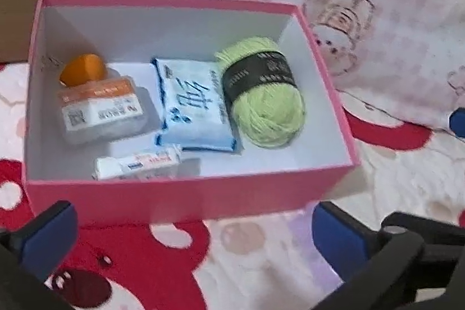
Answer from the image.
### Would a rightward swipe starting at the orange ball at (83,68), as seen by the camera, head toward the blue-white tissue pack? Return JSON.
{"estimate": "yes"}

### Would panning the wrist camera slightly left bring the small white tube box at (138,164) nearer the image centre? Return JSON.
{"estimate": "yes"}

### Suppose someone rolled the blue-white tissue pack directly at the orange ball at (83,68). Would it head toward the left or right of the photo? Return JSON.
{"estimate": "left"}

